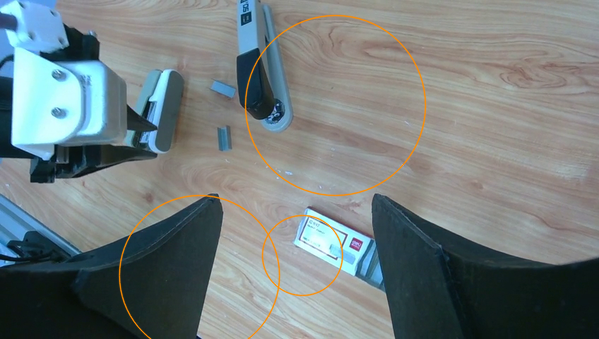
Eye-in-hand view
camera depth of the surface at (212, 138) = 36.6 centimetres
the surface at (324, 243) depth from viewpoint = 29.0 centimetres
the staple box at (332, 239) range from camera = 28.8 centimetres
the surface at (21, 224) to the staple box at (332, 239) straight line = 51.2 centimetres
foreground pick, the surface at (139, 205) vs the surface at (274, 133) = The surface at (274, 133)
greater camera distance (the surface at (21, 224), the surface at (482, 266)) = The surface at (21, 224)
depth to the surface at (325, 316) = 29.4 centimetres
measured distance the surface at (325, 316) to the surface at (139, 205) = 27.3 centimetres
